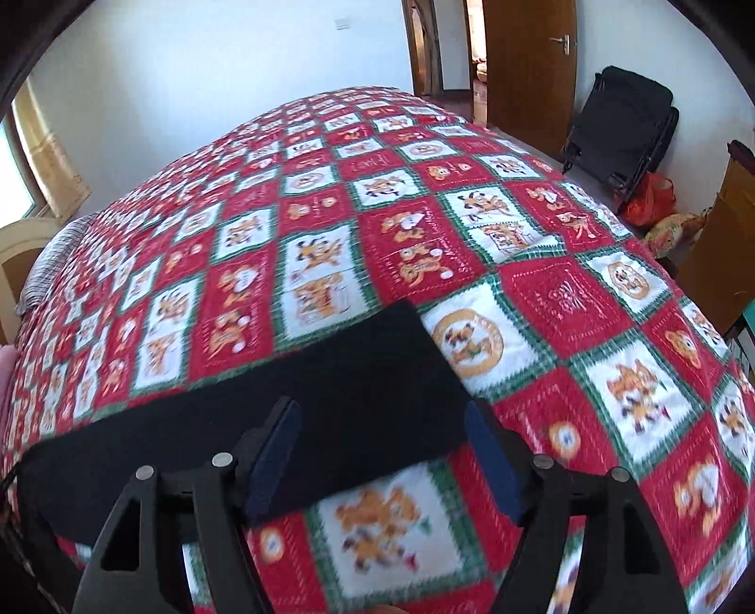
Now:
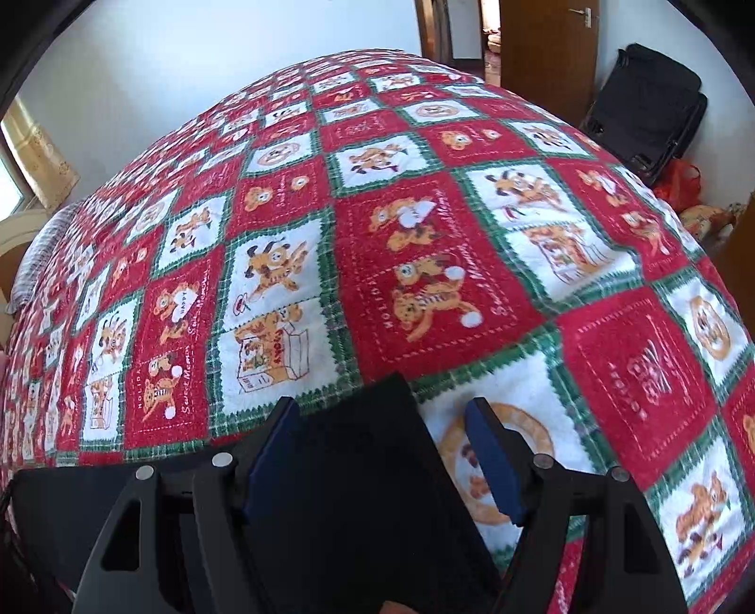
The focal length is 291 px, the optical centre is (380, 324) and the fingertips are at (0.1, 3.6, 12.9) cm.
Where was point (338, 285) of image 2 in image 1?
[364, 262]
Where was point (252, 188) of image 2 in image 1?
[292, 204]
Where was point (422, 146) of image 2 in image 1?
[415, 177]
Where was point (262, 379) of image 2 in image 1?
[317, 316]
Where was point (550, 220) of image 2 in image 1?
[499, 221]
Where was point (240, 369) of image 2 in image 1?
[300, 312]
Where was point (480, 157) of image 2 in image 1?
[455, 184]
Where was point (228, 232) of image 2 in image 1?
[279, 233]
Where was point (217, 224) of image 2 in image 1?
[267, 227]
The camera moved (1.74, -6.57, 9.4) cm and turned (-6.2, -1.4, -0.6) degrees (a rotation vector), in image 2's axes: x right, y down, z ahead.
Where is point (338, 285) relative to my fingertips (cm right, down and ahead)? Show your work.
Match in image 1: (364, 262)
Lens distortion: small
Without the rotation = (364, 262) rotated by (6.2, 1.4, 0.6) degrees = (372, 228)
Disparity in y = 228 - 285 = -57 px
Pixels from centre = 228 - 324 = -96 px
Depth = (focal length · move down - pixels from centre · move ahead) / disparity = (291 · (-6.57) - (-96) · 9.4) / (-57) = (-1911.87 - (-902.4)) / (-57) = -1009.47 / (-57) = 17.7 cm
Right of the camera = (x - centre x) · depth / focal length = (338 - 380) · 17.7 / 291 = -2.6 cm
Down from the camera = (y - centre y) · depth / focal length = (285 - 324) · 17.7 / 291 = -2.4 cm
From the fingertips = (right, down, depth) - fingertips = (-2.6, -2.4, 17.7) - (0.1, 3.6, 12.9) = (-2.7, -6.0, 4.8) cm
Between the fingers? no
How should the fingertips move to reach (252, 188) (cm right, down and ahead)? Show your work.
Match in image 1: (292, 204)
Lens distortion: too large to triangulate
Depth ≈ 24.6 cm
Right of the camera ≈ -12.7 cm
Down from the camera ≈ -13.5 cm
From the fingertips = (right, down, depth) - fingertips = (-12.7, -13.5, 24.6) - (0.1, 3.6, 12.9) = (-12.8, -17.1, 11.7) cm
Between the fingers? no
